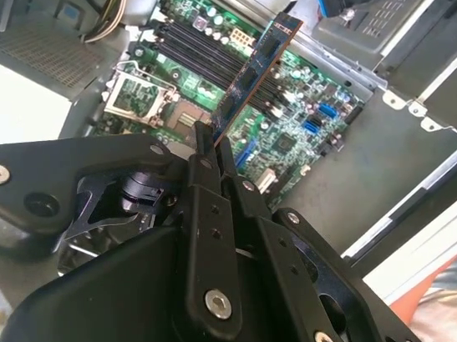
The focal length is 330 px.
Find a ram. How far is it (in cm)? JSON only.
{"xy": [257, 75], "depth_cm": 14.1}
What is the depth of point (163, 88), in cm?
34.6
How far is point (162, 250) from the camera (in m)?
0.079
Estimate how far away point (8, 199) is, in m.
0.066
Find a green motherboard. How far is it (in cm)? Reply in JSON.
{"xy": [297, 129], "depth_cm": 37.7}
